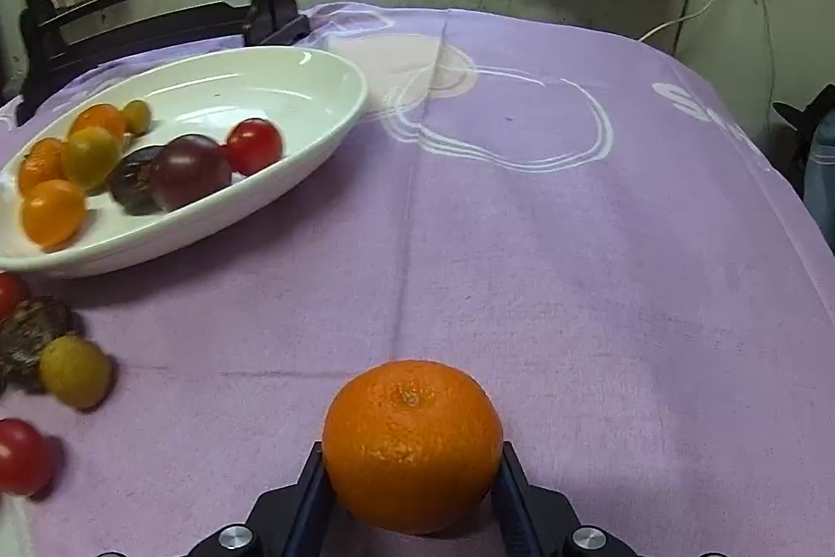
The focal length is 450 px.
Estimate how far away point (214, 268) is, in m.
0.175
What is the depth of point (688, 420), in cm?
13.1
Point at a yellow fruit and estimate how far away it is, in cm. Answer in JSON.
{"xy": [76, 372], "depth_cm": 12.4}
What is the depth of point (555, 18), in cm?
75.6
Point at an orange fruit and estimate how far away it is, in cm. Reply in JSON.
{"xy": [413, 437], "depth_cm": 9.4}
